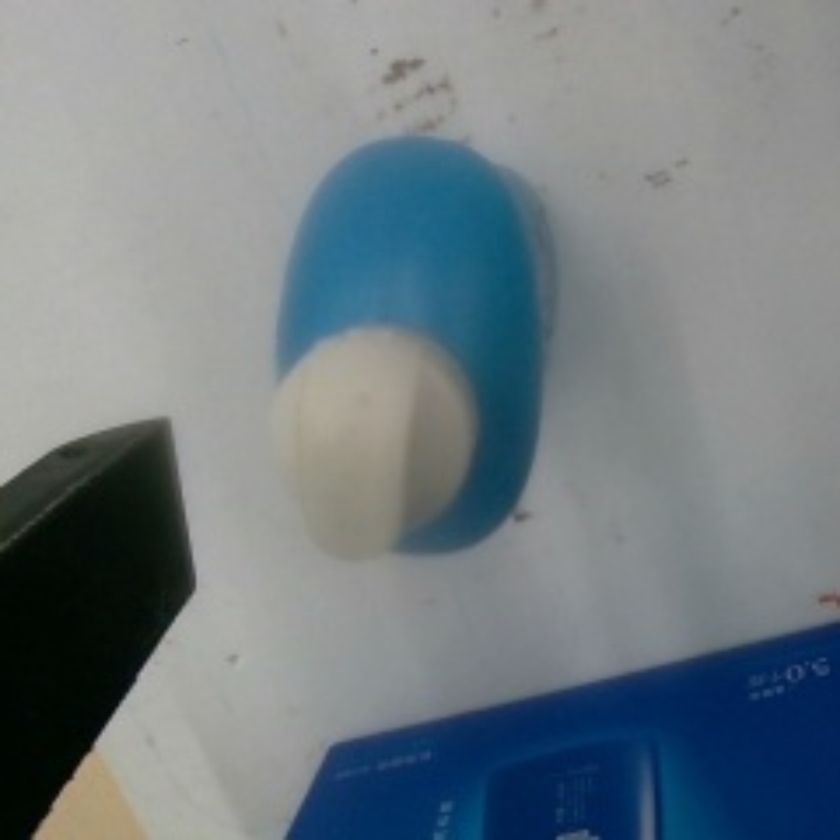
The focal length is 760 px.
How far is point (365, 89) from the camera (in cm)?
28.4
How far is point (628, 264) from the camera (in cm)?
29.0
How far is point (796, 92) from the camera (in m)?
0.27
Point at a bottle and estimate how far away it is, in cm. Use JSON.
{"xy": [414, 411], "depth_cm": 11.4}
